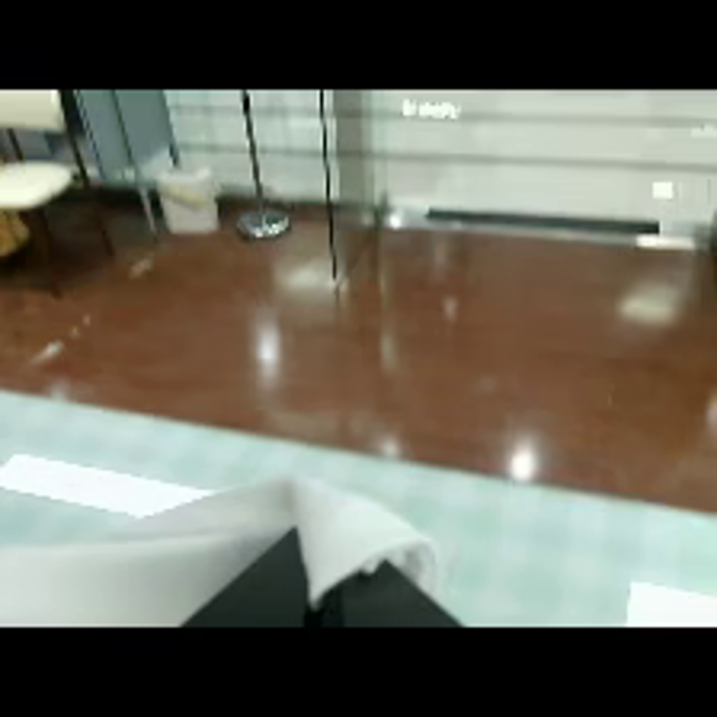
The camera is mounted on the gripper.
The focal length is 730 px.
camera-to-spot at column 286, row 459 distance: 95.2 centimetres.
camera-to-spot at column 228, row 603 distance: 13.9 centimetres.
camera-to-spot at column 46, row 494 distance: 94.2 centimetres.
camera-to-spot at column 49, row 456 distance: 99.7 centimetres.
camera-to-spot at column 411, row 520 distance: 85.8 centimetres.
